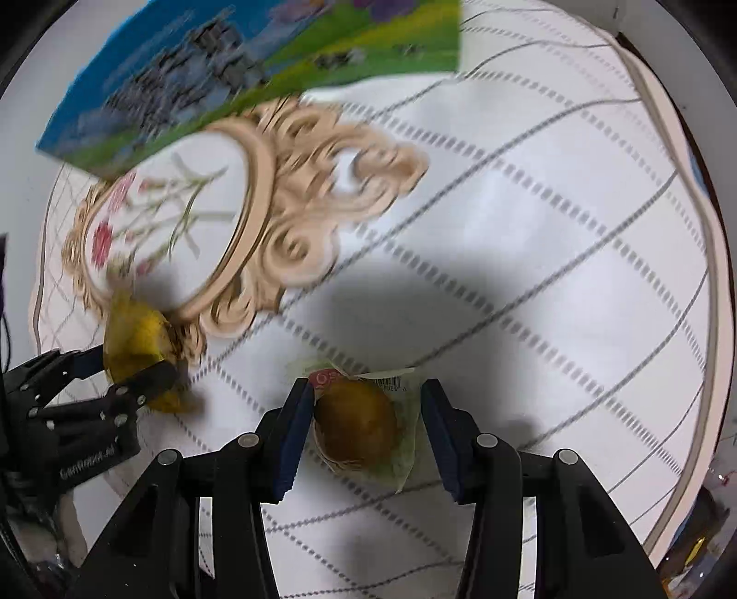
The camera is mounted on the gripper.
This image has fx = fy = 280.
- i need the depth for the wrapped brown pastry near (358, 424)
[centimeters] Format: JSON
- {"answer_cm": 11.1}
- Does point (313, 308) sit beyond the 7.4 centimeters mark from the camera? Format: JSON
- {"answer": true}
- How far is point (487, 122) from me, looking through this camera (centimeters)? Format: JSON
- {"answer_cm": 10.7}
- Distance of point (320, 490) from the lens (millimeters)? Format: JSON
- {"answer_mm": 140}
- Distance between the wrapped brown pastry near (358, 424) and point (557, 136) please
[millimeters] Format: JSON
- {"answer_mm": 166}
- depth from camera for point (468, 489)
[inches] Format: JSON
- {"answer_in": 2.4}
